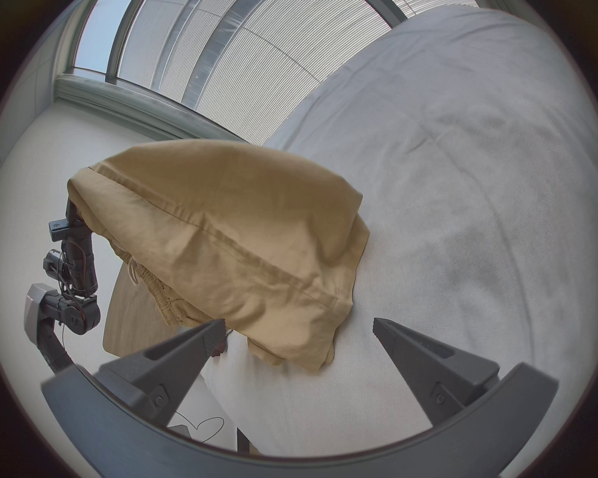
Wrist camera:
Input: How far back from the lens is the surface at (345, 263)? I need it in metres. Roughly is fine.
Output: Roughly 0.17 metres
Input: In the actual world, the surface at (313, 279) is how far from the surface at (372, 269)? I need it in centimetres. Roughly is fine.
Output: Roughly 7 centimetres
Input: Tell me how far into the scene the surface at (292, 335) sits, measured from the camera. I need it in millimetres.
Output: Roughly 147 millimetres
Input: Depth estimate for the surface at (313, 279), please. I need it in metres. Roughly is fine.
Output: Roughly 0.15 metres
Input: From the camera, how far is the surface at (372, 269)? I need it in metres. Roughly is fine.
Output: Roughly 0.16 metres
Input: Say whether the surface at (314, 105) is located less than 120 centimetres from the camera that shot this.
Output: Yes
